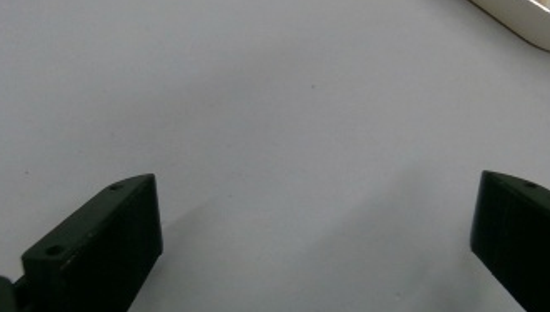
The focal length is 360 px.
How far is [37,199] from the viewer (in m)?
0.11

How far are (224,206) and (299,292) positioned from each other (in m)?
0.04

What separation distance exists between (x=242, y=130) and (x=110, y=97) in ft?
0.17

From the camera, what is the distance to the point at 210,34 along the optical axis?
0.15m

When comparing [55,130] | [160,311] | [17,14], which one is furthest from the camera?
[17,14]

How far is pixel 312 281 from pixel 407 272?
0.095ft

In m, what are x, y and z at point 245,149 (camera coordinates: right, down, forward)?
(-0.010, -0.002, 0.126)

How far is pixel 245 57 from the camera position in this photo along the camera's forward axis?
5.79 inches

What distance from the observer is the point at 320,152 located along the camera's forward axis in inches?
4.97

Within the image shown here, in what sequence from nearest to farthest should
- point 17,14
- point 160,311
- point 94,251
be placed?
point 94,251
point 160,311
point 17,14

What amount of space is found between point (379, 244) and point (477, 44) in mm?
105

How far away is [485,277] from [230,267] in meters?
0.08

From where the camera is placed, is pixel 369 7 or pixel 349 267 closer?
pixel 349 267

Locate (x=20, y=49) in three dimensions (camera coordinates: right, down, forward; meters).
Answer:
(-0.100, -0.042, 0.144)

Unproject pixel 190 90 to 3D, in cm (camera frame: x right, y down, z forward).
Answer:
(-3.2, -2.4, 13.7)

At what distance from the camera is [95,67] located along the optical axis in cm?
14.1

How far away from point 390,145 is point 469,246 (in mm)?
41

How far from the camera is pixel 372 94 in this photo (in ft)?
0.46

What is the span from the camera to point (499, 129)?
0.14 metres

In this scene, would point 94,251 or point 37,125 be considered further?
point 37,125

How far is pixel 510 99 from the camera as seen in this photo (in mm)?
142

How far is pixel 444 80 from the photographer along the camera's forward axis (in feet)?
0.48

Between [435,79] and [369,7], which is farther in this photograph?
[369,7]
